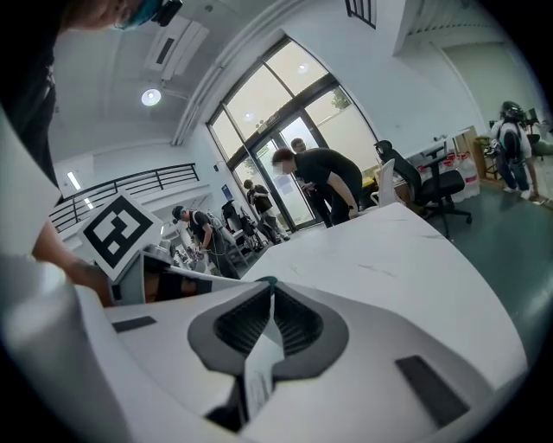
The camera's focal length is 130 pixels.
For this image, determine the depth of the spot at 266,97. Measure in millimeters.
2456 mm
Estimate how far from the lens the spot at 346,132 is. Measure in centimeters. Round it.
204 cm
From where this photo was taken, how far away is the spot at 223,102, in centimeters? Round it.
298 cm
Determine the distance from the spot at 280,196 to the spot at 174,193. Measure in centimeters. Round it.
306 cm
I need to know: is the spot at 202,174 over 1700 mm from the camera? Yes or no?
yes
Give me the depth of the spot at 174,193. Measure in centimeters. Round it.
323 cm
